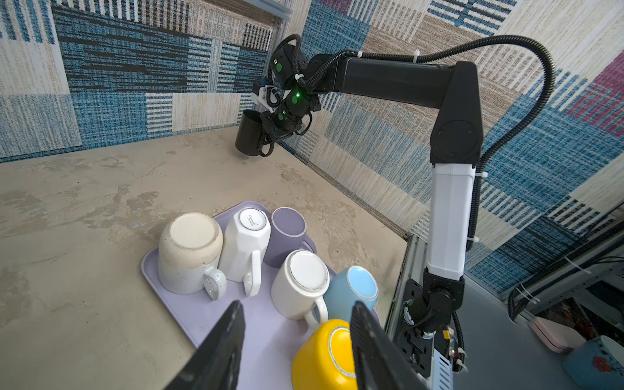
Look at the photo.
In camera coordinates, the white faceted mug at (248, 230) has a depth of 0.344 m.
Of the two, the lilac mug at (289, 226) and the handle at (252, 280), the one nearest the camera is the handle.
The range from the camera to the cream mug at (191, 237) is 0.318 m.
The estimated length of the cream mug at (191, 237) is 0.119 m.
